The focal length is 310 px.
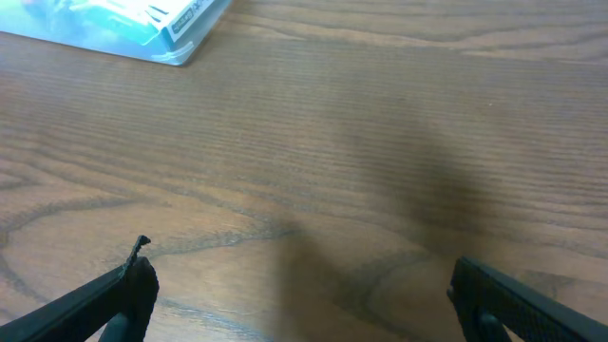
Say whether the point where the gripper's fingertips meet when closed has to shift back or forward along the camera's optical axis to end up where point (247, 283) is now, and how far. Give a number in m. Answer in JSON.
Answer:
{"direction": "forward", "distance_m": 0.085}

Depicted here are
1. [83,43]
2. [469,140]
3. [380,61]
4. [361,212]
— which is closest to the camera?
[361,212]

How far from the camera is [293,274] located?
0.18 metres

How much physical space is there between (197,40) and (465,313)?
296 mm

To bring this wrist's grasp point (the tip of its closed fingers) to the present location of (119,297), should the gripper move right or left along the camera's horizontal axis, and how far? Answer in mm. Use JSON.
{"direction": "left", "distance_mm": 46}

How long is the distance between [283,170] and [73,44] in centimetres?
25.8

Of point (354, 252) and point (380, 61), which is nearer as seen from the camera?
point (354, 252)

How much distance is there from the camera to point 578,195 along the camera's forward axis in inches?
7.63

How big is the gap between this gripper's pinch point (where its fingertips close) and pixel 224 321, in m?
0.10

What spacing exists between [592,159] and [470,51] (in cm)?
12.2

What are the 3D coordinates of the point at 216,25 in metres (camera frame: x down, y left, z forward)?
(-0.143, 0.084, 0.304)

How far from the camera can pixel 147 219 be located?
204mm

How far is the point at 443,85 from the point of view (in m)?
0.25

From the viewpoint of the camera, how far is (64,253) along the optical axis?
7.74 inches

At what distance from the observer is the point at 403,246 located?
0.608ft

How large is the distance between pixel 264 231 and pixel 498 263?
139 mm

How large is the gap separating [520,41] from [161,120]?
313 mm

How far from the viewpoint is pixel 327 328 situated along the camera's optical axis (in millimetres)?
166

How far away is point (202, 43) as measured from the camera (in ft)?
0.96

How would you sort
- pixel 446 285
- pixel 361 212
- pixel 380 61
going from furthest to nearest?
pixel 380 61
pixel 361 212
pixel 446 285

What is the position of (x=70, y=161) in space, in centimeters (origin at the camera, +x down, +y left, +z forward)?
(-0.6, 17.5, 23.2)

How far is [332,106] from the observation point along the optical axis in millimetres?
242

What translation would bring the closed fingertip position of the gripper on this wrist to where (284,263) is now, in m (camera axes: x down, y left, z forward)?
(0.021, 0.010, 0.090)

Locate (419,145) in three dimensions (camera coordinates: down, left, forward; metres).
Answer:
(-0.017, -0.084, 0.219)

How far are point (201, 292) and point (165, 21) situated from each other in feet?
0.74

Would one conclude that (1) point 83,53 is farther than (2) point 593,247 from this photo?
Yes
